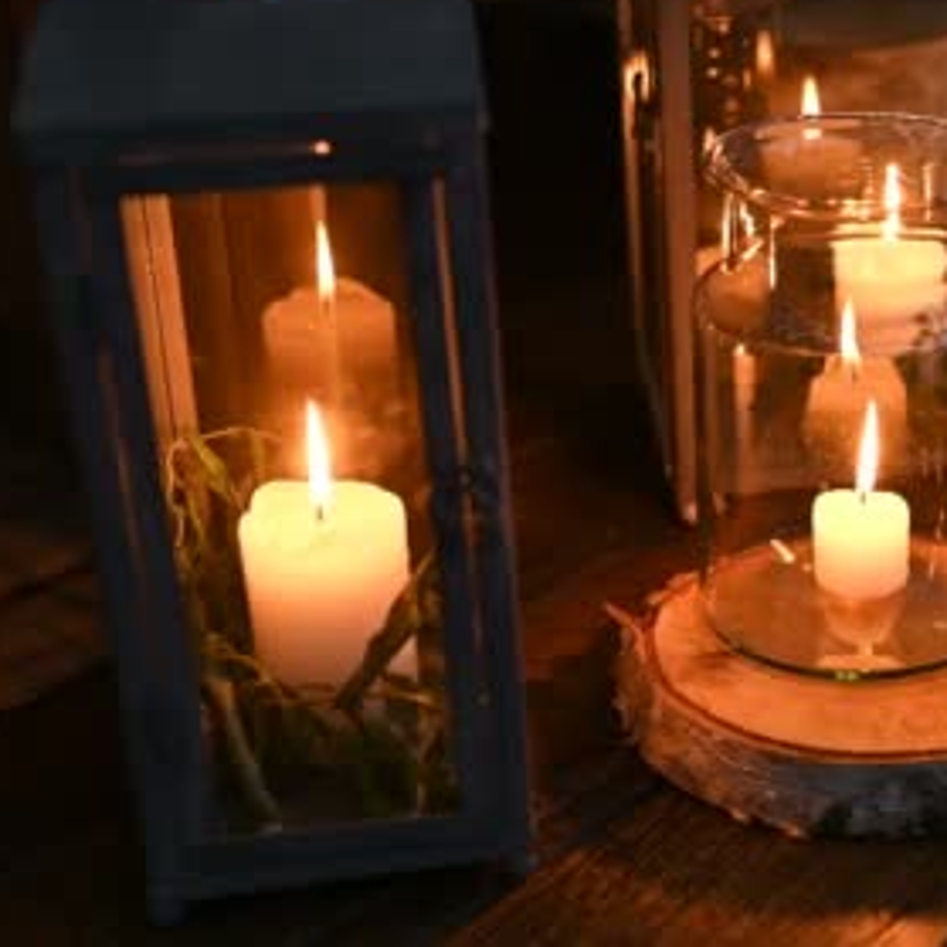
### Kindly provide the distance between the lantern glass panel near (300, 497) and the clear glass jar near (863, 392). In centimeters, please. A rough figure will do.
31

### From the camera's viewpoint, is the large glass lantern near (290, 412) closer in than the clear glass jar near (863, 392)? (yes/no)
yes

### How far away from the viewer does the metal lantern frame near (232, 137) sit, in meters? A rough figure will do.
1.23

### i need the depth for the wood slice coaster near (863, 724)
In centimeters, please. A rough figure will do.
142

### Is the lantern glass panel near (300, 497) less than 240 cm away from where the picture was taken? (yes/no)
yes

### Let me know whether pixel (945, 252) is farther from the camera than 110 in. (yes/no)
no

